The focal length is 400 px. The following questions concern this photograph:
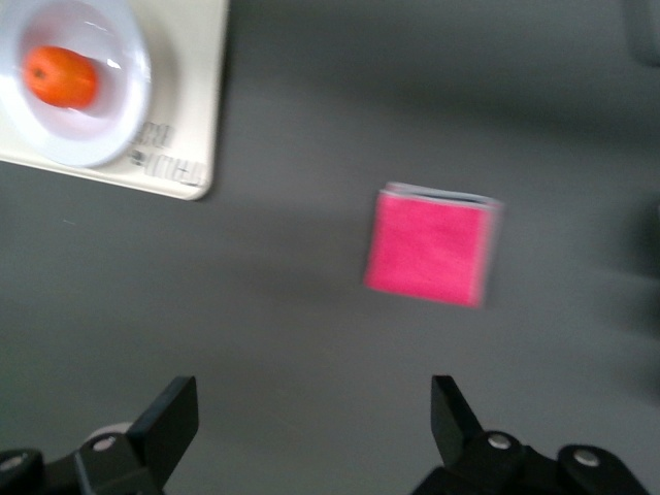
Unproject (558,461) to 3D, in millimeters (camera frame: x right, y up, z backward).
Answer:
(57, -54, -100)

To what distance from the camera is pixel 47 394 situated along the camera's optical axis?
630mm

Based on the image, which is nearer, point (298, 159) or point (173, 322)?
point (298, 159)

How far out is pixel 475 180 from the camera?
1.404ft

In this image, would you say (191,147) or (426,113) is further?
(191,147)

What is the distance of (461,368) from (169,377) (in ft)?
1.32

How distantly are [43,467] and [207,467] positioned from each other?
56.7 cm

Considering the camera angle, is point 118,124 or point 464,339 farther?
point 118,124

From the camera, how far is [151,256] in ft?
1.77

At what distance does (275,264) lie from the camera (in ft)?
1.64

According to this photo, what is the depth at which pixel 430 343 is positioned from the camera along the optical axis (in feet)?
1.56

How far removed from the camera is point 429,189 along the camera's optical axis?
1.433 feet

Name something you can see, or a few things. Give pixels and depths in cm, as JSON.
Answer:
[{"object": "plate", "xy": [108, 130], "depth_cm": 51.3}, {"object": "tray", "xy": [197, 93], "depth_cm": 47.5}]

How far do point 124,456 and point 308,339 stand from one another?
1.357ft

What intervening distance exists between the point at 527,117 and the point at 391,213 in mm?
169

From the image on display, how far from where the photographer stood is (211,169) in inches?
19.38

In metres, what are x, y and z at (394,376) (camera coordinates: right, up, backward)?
(0.076, -0.159, -0.496)

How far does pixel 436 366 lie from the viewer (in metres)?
0.48
